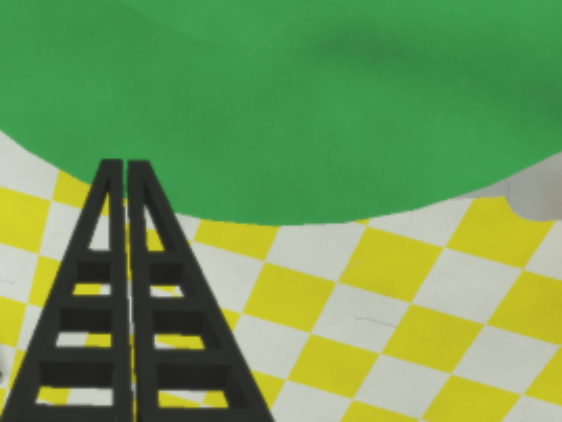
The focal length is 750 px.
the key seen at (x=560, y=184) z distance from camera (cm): 22.7
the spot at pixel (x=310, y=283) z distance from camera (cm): 25.1
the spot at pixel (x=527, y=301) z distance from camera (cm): 25.6
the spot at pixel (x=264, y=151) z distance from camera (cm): 20.4
